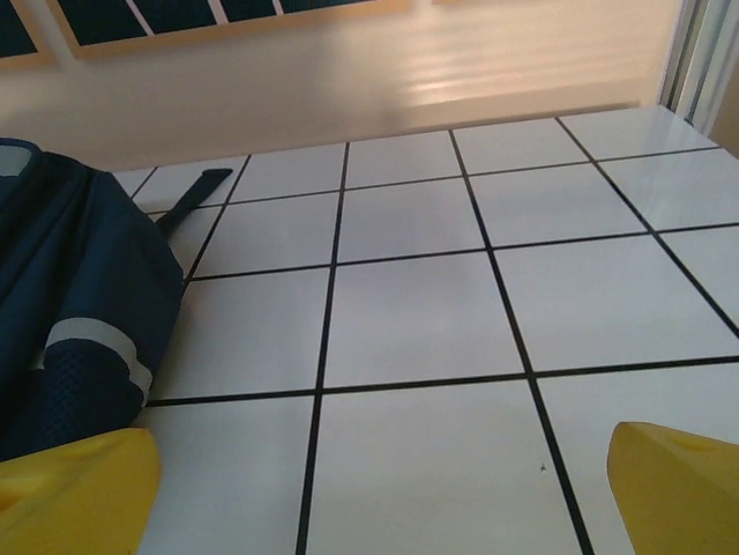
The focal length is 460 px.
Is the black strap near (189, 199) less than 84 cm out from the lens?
yes
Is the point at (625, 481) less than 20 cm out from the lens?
yes
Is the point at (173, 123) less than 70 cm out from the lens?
yes
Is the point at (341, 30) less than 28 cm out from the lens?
no
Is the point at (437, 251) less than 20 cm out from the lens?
no
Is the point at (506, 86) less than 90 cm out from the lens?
yes
